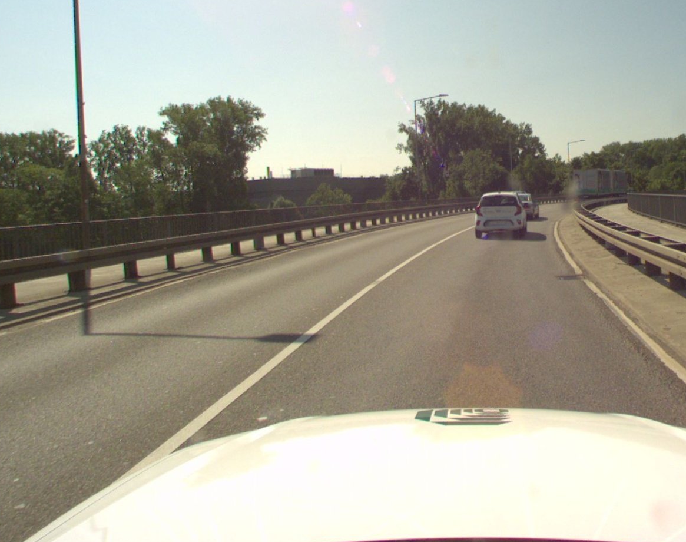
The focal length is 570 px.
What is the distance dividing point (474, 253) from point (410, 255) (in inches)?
64.2

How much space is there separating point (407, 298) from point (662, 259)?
354 cm

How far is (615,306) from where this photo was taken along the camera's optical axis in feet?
22.4

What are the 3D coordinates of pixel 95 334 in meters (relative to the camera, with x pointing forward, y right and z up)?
(7.30, -2.69, -0.66)

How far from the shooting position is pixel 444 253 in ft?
46.5

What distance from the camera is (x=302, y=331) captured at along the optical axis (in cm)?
679

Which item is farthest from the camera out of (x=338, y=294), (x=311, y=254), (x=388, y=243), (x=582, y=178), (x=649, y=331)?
(x=582, y=178)

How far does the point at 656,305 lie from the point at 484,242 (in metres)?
10.1

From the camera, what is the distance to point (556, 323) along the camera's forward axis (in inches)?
252

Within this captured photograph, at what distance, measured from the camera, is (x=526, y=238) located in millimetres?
17496

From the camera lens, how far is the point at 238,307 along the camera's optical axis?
8449mm

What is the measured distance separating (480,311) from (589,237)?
381 inches

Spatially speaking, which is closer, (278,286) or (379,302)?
(379,302)

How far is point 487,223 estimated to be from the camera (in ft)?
56.8

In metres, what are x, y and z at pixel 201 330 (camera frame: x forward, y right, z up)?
(7.13, -1.53, -0.63)

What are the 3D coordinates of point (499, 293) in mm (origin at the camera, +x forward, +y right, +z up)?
(8350, 2358, -352)

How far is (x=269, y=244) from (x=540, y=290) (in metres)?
10.8

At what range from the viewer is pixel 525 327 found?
626 centimetres

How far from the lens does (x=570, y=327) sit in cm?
616

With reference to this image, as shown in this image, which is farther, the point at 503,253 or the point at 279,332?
the point at 503,253

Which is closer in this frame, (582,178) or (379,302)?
(379,302)

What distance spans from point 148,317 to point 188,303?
77 cm

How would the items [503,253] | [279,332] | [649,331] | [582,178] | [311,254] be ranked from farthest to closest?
1. [582,178]
2. [311,254]
3. [503,253]
4. [279,332]
5. [649,331]
